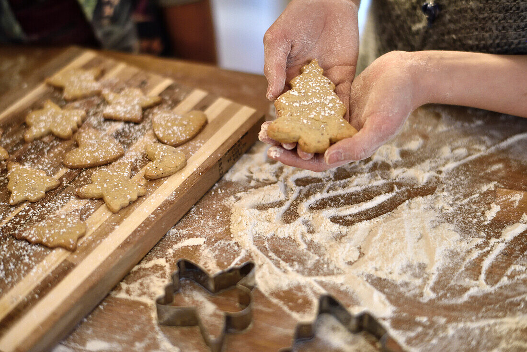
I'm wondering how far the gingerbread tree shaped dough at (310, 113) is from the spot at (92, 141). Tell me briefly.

It comes to 8.8 inches.

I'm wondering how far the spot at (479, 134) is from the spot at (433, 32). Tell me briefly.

It comes to 4.7 inches.

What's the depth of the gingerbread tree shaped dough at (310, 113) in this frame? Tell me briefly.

The camera is 21.6 inches from the gingerbread tree shaped dough at (310, 113).

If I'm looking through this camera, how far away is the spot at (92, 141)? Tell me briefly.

Looks like 23.6 inches.

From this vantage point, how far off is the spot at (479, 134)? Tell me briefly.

I'd say 24.9 inches.

